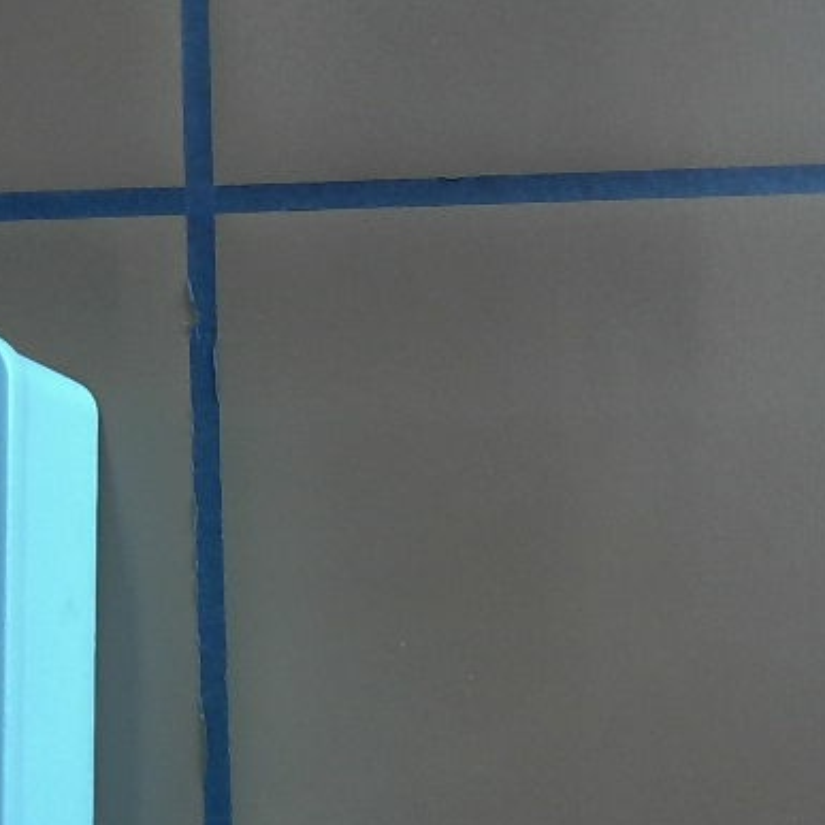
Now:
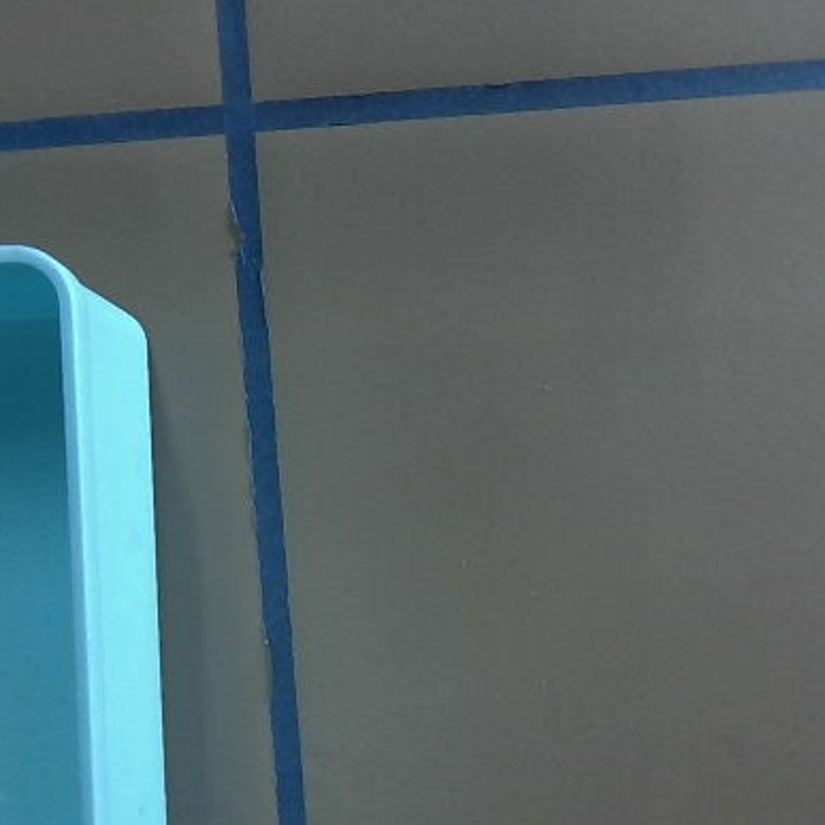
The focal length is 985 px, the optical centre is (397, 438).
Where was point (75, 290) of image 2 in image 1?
[14, 367]
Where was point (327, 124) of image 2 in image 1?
[285, 209]
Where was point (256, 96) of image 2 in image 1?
[218, 180]
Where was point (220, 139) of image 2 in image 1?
[181, 219]
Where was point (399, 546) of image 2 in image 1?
[339, 624]
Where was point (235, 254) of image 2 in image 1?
[190, 330]
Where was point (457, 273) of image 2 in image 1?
[406, 357]
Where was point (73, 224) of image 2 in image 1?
[32, 295]
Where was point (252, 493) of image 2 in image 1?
[195, 566]
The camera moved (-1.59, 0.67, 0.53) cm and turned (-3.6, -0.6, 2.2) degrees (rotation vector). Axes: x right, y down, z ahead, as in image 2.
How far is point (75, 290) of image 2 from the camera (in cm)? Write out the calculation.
Match in image 1: (14, 367)
Lens distortion: small
Without the rotation = (14, 367) rotated by (3.6, 0.6, -2.2) degrees = (20, 319)
Parallax in x = 20 − 75 = -55 px
Pixels from centre = 20 − 397 = -377 px
Depth = (focal length × move right − pixels from centre × move ahead) / parallax = (985 × (-1.59) − (-377) × 0.53) / (-55) = (-1566.15 − (-199.81)) / (-55) = -1366.34 / (-55) = 24.8 cm
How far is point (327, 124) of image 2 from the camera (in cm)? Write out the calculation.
Match in image 1: (285, 209)
Lens distortion: small
Without the rotation = (285, 209) rotated by (3.6, 0.6, -2.2) degrees = (284, 147)
Parallax in x = 284 − 327 = -43 px
Pixels from centre = 284 − 397 = -113 px
Depth = (focal length × move right − pixels from centre × move ahead) / parallax = (985 × (-1.59) − (-113) × 0.53) / (-43) = (-1566.15 − (-59.89)) / (-43) = -1506.26 / (-43) = 35.0 cm
